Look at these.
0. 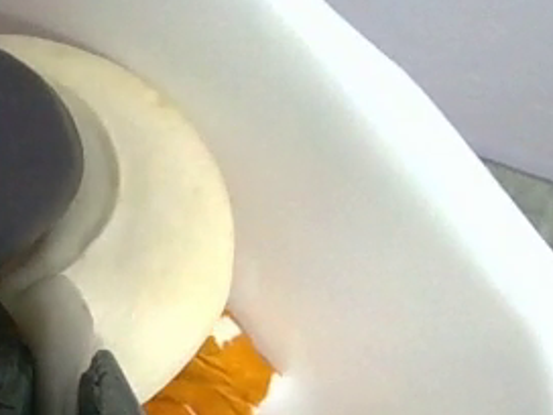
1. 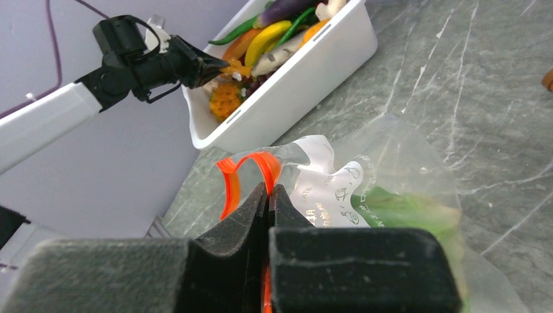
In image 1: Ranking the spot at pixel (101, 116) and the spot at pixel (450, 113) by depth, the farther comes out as the spot at pixel (101, 116).
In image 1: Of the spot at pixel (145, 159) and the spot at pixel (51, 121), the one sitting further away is the spot at pixel (145, 159).
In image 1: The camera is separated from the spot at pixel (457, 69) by 0.451 m.
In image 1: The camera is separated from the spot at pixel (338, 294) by 0.030 m.
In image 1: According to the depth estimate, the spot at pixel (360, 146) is 0.472 m from the camera.
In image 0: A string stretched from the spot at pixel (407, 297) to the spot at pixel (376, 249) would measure 0.014 m.
